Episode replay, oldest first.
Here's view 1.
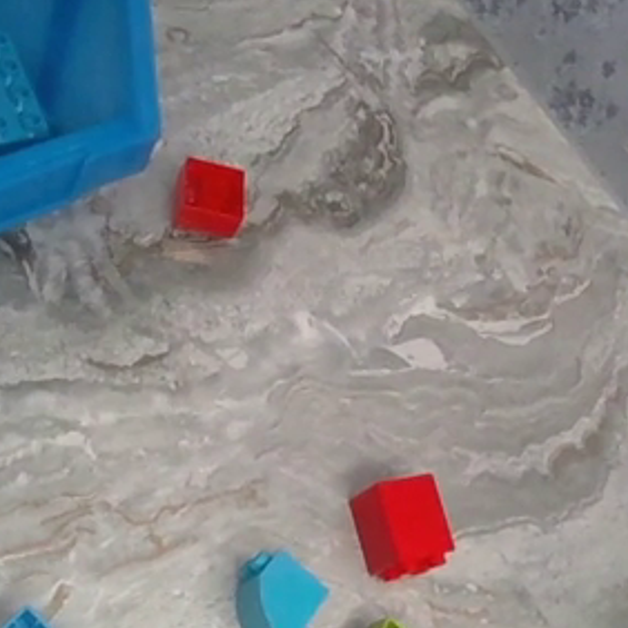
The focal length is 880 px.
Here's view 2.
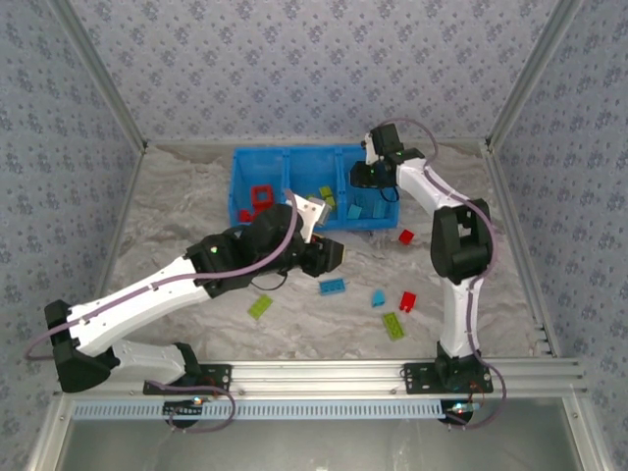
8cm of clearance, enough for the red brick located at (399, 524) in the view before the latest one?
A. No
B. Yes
B
